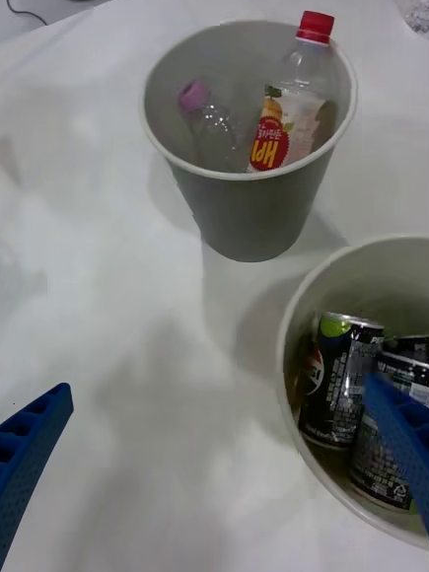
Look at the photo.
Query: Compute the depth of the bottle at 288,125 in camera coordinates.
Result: 0.381 m
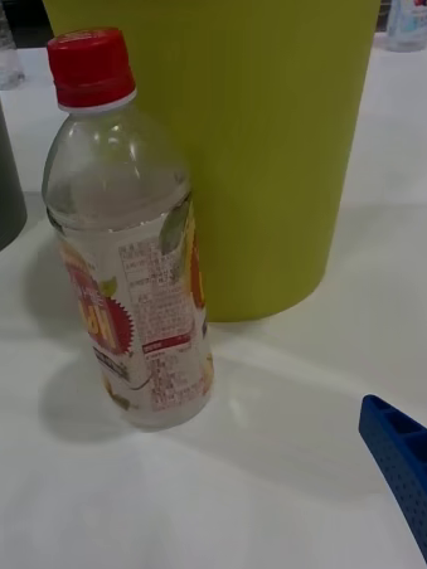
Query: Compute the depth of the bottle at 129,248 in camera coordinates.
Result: 0.209 m
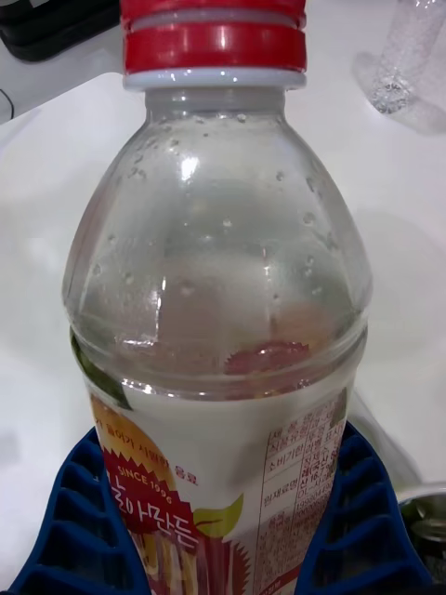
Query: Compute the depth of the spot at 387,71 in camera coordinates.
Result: 0.566 m
